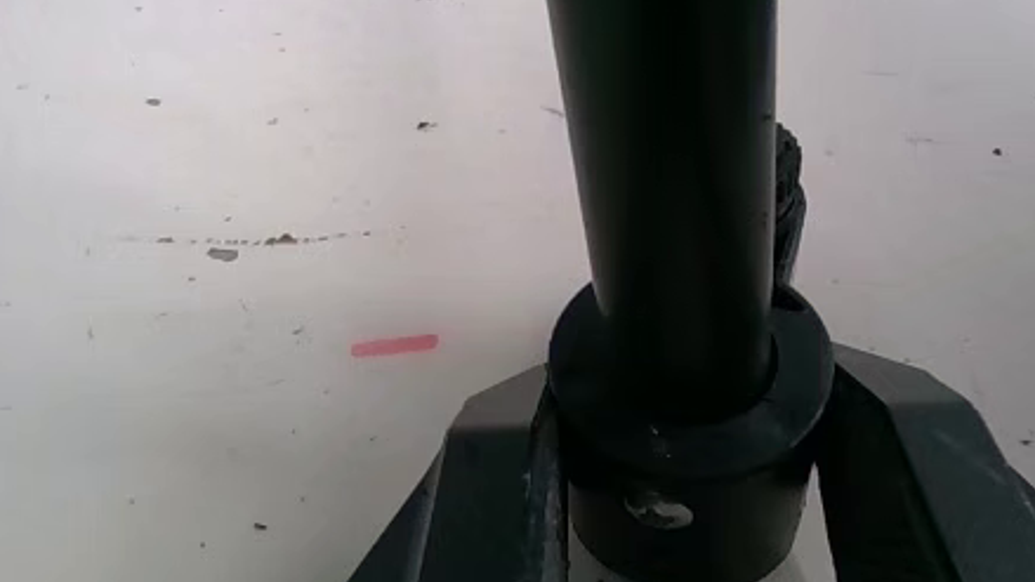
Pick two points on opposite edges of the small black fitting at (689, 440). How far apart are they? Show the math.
Physical size: about 2.2 cm
Edge pixels: (562, 440), (807, 440)
Size in the image = 807 - 562 = 245 px
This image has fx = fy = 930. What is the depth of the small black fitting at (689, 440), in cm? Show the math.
Distance = focal length * physical size / size in the image = 930 * 2.2 / 245 = 8.4 cm
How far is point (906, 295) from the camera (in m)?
0.131
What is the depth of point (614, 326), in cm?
8.1
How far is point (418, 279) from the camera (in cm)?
13.1
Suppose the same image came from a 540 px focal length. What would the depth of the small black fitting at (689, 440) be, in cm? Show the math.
Distance = focal length * physical size / size in the image = 540 * 2.2 / 245 = 4.8 cm
